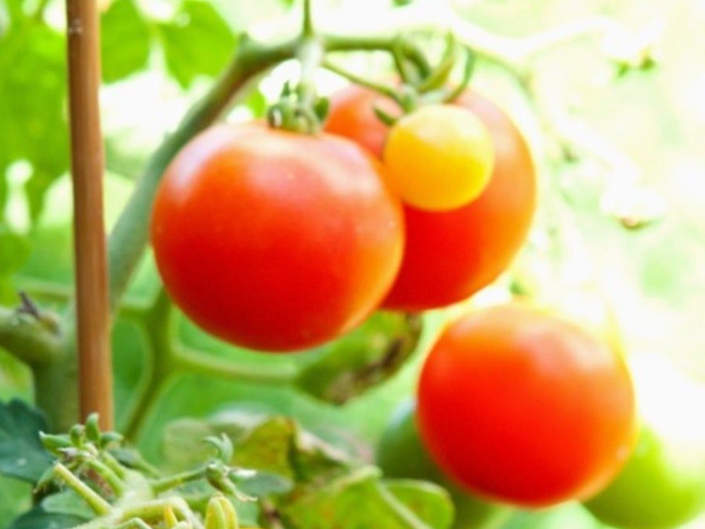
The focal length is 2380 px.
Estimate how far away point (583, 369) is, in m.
0.630
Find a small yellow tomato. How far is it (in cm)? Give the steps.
Location: (439, 158)
Opposite edges: (389, 171), (493, 142)
Apparent span = √((493 − 389)² + (171 − 142)²) = 108 px
Actual span ≈ 2.6 cm
Distance = focal length × actual span / apparent span = 2380 × 2.6 / 108 = 57.3 cm
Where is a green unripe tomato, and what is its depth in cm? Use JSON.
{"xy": [425, 468], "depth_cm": 70.8}
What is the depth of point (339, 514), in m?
0.645
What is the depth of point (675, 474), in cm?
67.3
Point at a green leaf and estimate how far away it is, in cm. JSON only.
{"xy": [320, 485], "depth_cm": 64.1}
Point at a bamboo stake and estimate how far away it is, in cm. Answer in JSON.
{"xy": [88, 167], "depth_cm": 57.0}
